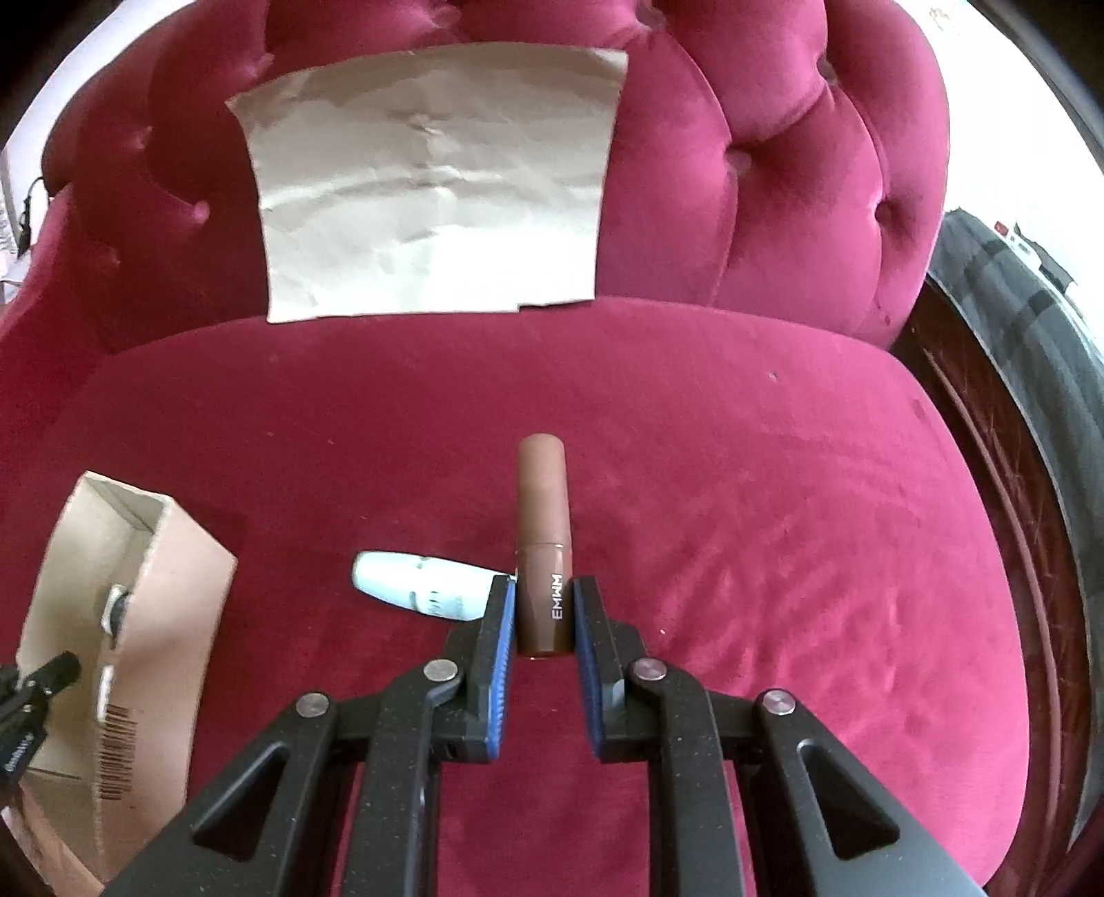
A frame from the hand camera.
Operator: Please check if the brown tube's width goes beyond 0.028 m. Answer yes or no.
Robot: No
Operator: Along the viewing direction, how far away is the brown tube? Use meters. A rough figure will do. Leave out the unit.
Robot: 0.11
